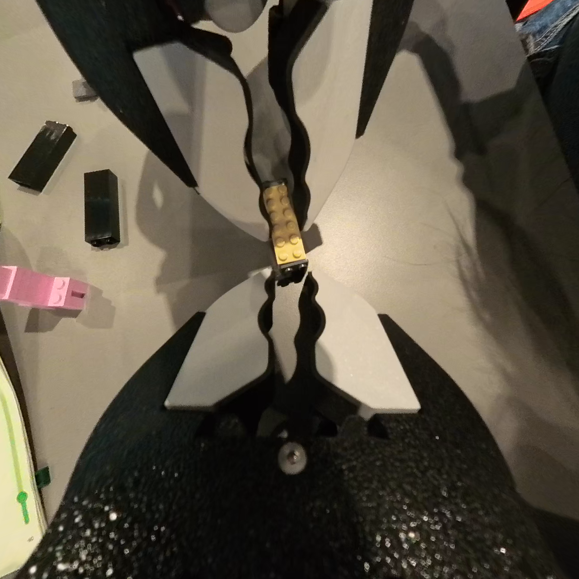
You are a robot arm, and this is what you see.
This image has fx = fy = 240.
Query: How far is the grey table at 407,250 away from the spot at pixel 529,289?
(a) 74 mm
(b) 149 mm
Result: a
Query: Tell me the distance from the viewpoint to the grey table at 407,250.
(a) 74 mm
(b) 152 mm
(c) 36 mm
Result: b
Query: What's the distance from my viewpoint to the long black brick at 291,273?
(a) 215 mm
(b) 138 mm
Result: b
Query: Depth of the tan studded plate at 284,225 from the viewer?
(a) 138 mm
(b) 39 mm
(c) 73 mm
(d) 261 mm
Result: a
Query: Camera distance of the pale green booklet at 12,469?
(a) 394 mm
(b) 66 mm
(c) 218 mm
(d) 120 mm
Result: d
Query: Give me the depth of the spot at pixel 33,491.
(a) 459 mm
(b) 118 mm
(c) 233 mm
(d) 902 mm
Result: b
